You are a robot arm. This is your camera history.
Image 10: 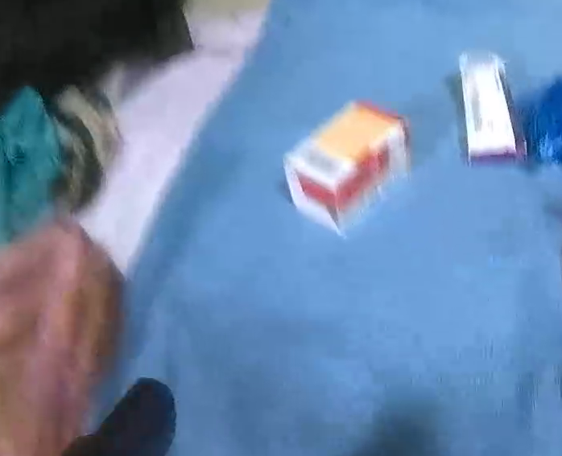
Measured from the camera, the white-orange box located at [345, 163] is twelve inches away.
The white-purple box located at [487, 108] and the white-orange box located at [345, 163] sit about six inches from each other.
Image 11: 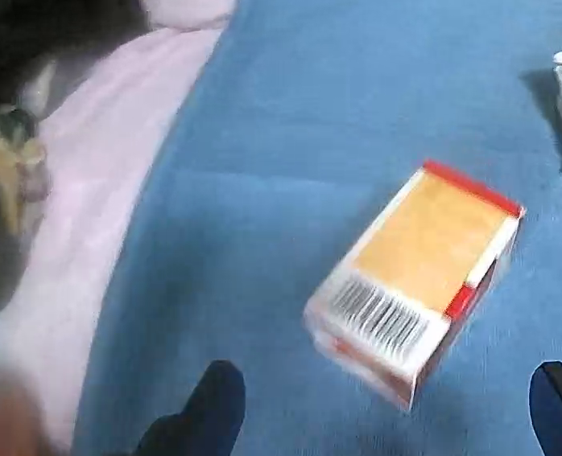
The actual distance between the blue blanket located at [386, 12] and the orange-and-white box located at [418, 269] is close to ten inches.
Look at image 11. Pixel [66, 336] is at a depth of ten inches.
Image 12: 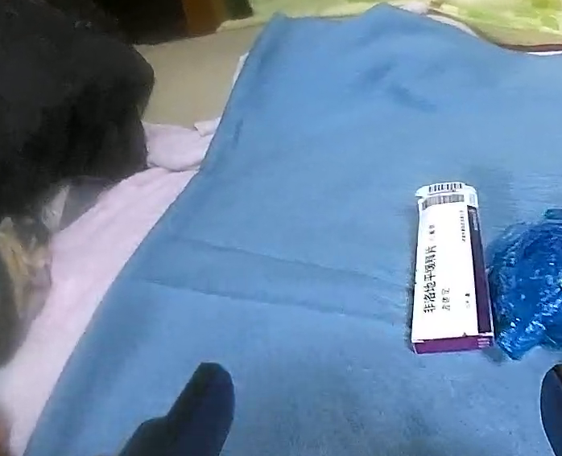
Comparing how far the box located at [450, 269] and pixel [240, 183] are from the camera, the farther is pixel [240, 183].
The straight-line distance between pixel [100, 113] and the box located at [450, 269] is seventeen inches.
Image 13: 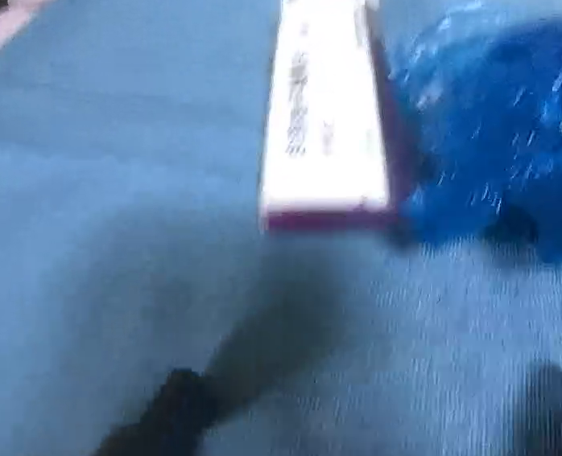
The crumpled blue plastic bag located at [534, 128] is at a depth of four inches.
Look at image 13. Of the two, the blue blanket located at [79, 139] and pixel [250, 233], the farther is the blue blanket located at [79, 139].
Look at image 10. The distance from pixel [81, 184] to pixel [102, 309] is six inches.
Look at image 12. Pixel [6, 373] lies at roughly fifteen inches from the camera.
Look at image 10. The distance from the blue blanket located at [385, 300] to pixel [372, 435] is three inches.
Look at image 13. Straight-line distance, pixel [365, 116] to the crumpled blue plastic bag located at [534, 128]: two inches.
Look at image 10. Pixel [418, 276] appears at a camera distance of eleven inches.
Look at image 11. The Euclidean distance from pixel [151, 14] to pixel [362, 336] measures seventeen inches.
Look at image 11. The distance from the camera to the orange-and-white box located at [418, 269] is seven inches.
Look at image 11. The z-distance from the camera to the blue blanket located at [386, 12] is fourteen inches.
